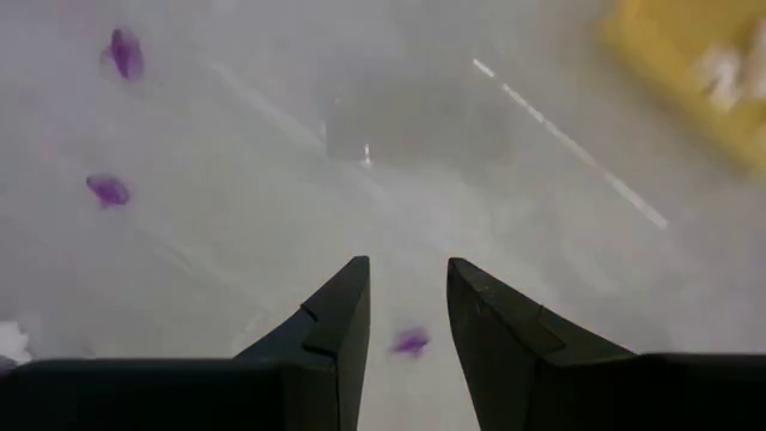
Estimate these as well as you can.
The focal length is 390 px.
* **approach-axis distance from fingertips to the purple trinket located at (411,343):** 11 cm
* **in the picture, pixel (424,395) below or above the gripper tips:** below
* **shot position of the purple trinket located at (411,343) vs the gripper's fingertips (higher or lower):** lower
